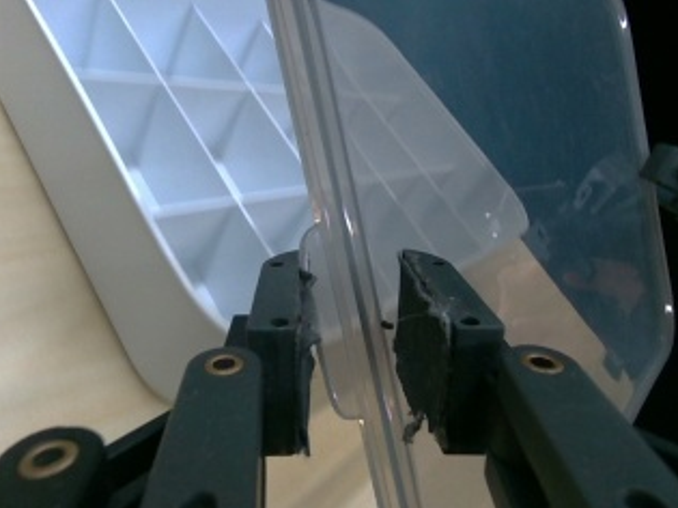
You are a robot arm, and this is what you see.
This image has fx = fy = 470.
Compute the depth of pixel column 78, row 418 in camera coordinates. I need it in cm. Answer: Approximately 17.7 cm.
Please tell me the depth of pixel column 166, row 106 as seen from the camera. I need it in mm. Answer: Approximately 239 mm.
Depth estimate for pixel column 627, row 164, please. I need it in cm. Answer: Approximately 30.4 cm.
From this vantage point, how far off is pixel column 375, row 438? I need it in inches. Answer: Approximately 3.8 in.
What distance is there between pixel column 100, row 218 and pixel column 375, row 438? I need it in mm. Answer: Approximately 145 mm.
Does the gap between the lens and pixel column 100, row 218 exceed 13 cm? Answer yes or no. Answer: Yes.
